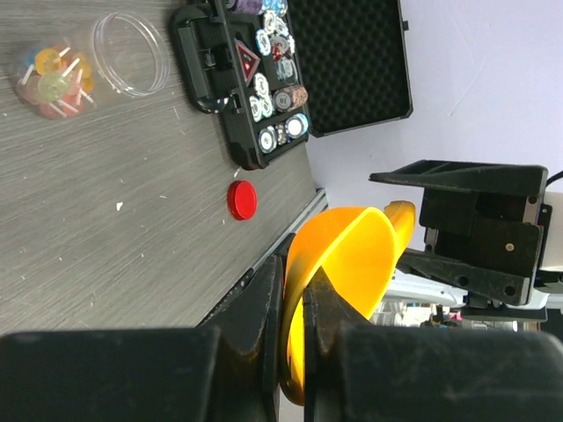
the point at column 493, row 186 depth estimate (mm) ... 275
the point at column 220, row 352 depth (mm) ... 35
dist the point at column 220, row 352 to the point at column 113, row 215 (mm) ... 413
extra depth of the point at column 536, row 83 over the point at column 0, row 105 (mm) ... 347
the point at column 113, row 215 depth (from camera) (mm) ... 410
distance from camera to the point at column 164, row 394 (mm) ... 30
